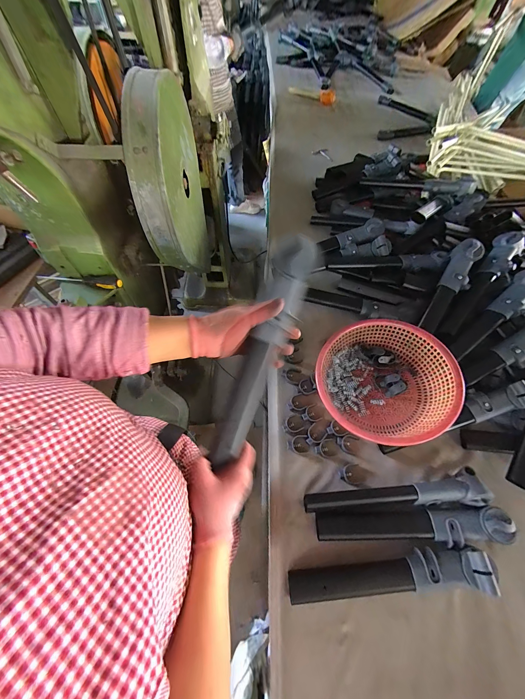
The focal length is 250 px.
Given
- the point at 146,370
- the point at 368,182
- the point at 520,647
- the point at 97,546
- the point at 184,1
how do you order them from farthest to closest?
the point at 368,182
the point at 184,1
the point at 520,647
the point at 146,370
the point at 97,546

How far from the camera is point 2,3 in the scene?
0.373 m

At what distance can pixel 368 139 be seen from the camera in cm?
145.2

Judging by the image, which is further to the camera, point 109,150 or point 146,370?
point 109,150

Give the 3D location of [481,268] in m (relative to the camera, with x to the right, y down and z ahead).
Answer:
(0.634, -0.234, 0.731)

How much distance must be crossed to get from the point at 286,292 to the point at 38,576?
0.355 m

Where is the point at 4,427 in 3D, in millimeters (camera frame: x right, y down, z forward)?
(-190, 58, 186)

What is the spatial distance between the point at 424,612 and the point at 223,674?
43.7 cm

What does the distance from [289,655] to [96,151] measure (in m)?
1.000

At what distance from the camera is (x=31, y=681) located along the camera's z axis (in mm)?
120

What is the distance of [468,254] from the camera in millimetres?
703

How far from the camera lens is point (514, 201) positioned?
1028 mm

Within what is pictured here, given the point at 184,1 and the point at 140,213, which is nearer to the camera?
the point at 140,213

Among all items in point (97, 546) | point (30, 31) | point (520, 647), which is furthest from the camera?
point (520, 647)

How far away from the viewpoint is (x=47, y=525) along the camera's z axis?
0.164 m

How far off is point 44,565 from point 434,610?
66.4cm

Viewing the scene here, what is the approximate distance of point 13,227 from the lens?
838mm

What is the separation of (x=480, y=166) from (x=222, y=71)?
131.5 cm

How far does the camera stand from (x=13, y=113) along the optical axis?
0.420 meters

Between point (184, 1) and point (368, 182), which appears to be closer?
point (184, 1)

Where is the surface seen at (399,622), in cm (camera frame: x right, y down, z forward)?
(25.2, 50.3, 46.4)

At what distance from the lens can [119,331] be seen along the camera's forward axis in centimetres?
31.1

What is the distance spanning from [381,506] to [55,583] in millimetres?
574
